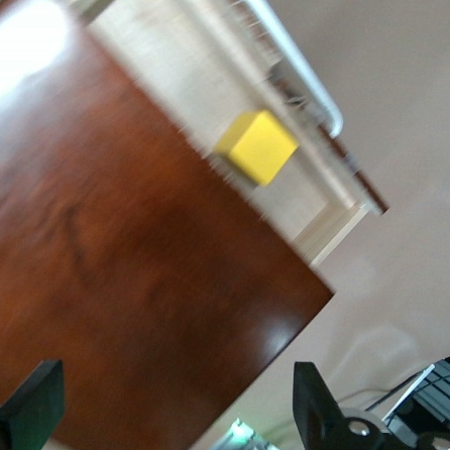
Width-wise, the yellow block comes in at 2.5 in.
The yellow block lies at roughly 14.5 in from the camera.
